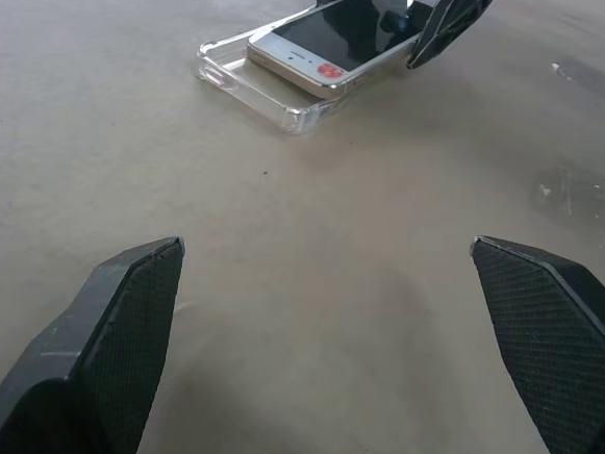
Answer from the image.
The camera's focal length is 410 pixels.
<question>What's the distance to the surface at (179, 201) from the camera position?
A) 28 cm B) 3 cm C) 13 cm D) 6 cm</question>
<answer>C)</answer>
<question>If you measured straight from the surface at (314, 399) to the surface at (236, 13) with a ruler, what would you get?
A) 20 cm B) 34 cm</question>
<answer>A)</answer>
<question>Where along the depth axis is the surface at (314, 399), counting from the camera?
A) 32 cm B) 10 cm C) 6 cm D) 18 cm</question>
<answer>B)</answer>
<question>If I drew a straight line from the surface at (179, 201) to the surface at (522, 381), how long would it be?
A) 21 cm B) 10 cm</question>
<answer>B)</answer>
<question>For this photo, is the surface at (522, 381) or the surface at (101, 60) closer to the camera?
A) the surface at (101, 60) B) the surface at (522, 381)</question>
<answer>B)</answer>
